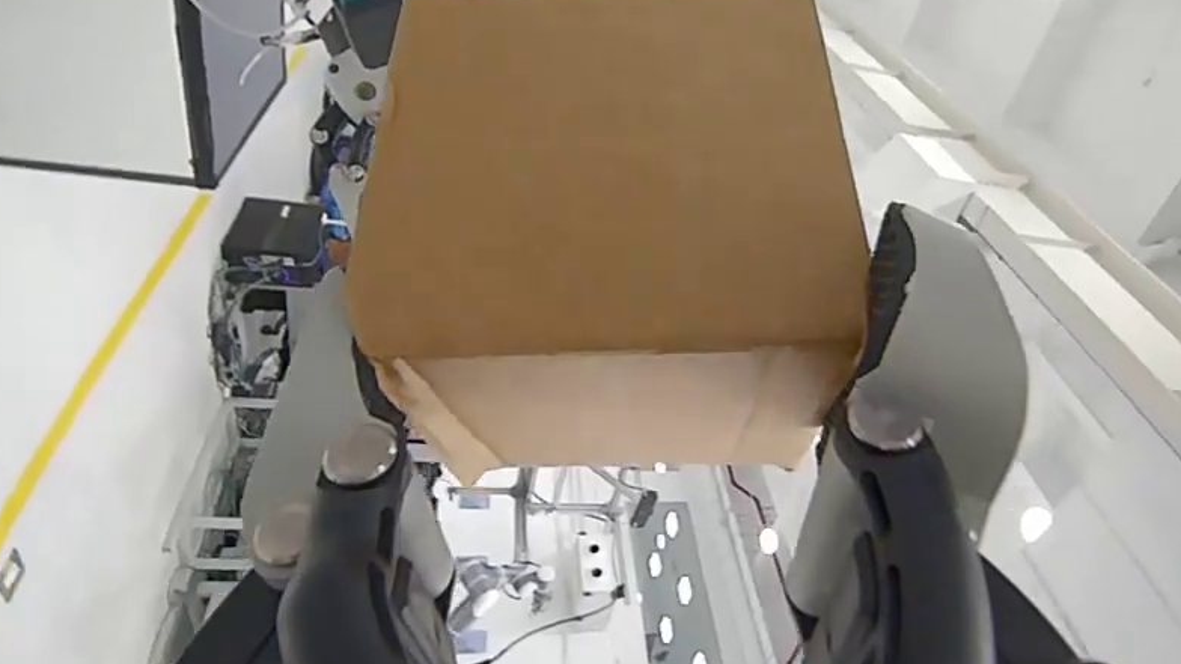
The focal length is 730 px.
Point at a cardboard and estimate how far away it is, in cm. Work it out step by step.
Location: (610, 246)
Opposite edges: (354, 236), (860, 220)
Size in pixels = √((860 − 354)² + (236 − 220)²) = 506 px
Actual size ≈ 7.3 cm
Distance = focal length × actual size / size in pixels = 730 × 7.3 / 506 = 10.5 cm
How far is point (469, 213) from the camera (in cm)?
10.6
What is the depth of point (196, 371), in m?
3.51
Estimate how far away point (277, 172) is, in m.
4.44
